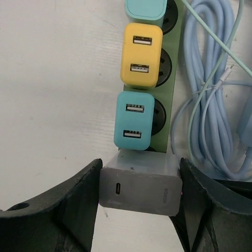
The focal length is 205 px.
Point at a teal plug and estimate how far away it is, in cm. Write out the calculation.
Pixel: (135, 120)
Opposite edges: (131, 149), (137, 92)
Span in the image = √((137 − 131)² + (149 − 92)²) = 57 px
True span ≈ 4.0 cm
Depth = focal length × true span / span in the image = 205 × 4.0 / 57 = 14.4 cm
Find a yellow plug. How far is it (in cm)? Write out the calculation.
Pixel: (141, 55)
Opposite edges: (138, 86), (144, 23)
Span in the image = √((144 − 138)² + (86 − 23)²) = 63 px
True span ≈ 4.3 cm
Depth = focal length × true span / span in the image = 205 × 4.3 / 63 = 14.0 cm
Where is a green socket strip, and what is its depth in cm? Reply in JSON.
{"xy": [173, 78], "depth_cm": 18.3}
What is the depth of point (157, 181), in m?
0.119
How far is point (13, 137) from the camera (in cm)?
24.7
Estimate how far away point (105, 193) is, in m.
0.123
